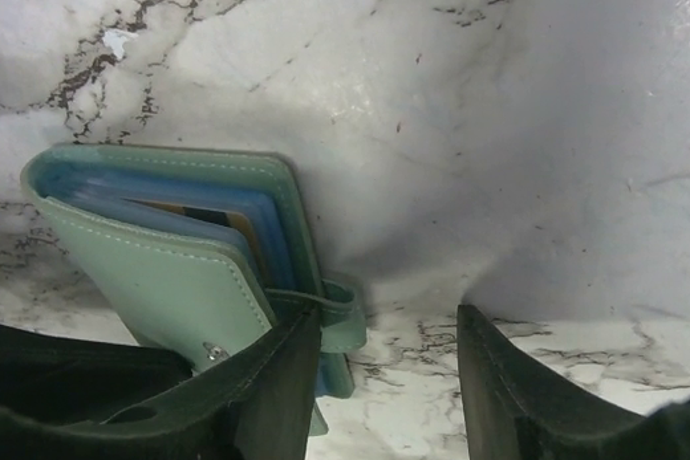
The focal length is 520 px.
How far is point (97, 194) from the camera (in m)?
0.14
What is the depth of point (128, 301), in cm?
15.5
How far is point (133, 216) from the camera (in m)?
0.14
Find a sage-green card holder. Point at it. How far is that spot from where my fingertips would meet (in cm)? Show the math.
Where the fingertips would meet: pixel (391, 316), depth ≈ 14.9 cm
Sage-green card holder: pixel (187, 296), depth ≈ 13.8 cm
Ahead = object depth - fingertip depth = 13.8 - 14.9 = -1.1 cm
Right of the fingertips ≈ -5.4 cm
Down from the fingertips ≈ -0.7 cm
Distance = sqrt(ahead^2 + right^2 + down^2) = sqrt((-1.1)^2 + (-5.4)^2 + (-0.7)^2) = 5.6 cm
